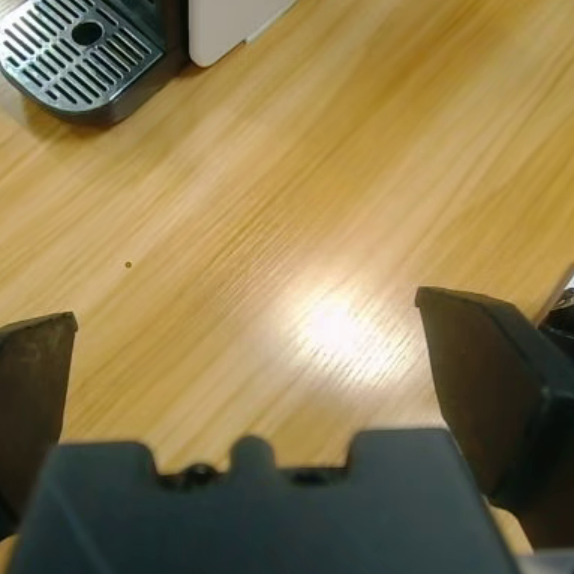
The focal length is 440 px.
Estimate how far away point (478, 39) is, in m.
0.330
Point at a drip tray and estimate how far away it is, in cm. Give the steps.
Pixel: (72, 54)
Endpoints: (21, 6), (118, 95)
Span in pixels = √((118 - 21)² + (95 - 6)²) = 132 px
Actual span ≈ 8.2 cm
Distance from the camera = focal length · actual span / span in pixels = 440 · 8.2 / 132 = 27.3 cm
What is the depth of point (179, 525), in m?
0.048
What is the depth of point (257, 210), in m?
0.287
